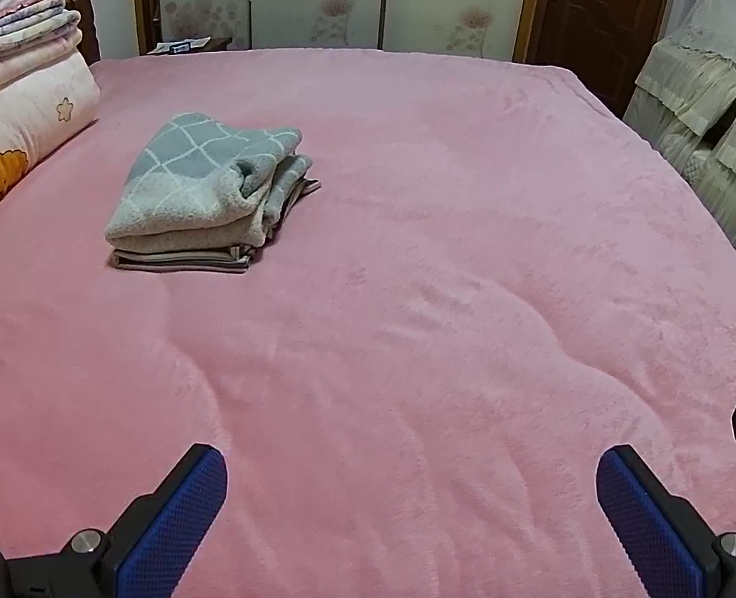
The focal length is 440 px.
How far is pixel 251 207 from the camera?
53.7cm

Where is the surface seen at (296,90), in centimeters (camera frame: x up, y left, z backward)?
(59.0, 21.2, -114.3)

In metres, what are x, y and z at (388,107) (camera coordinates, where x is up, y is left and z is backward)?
(0.477, -0.043, -1.029)

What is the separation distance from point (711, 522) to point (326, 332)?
0.47 metres

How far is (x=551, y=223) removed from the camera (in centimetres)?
64.5

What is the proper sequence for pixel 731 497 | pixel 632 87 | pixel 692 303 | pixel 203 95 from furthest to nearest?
pixel 632 87 → pixel 203 95 → pixel 692 303 → pixel 731 497

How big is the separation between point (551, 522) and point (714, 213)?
4.392 ft

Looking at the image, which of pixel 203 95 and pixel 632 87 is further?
pixel 632 87

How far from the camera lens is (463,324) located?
48.7 centimetres

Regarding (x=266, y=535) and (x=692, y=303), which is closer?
(x=266, y=535)

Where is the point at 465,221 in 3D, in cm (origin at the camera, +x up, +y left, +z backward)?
(11.7, -14.4, -64.2)

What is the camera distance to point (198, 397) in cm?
42.5

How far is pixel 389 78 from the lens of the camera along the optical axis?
123.2cm

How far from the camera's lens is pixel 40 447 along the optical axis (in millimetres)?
364

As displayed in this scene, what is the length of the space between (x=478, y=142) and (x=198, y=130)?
564mm

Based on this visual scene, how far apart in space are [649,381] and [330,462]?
14.72 inches

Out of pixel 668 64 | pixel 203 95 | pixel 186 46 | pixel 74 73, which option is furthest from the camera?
pixel 186 46

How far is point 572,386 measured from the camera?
1.415 ft

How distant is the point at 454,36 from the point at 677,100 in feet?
3.89

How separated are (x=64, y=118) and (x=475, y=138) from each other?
1021 millimetres

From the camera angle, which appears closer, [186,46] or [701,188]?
[701,188]

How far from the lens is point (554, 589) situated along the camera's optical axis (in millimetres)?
288

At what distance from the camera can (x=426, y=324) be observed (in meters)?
0.49
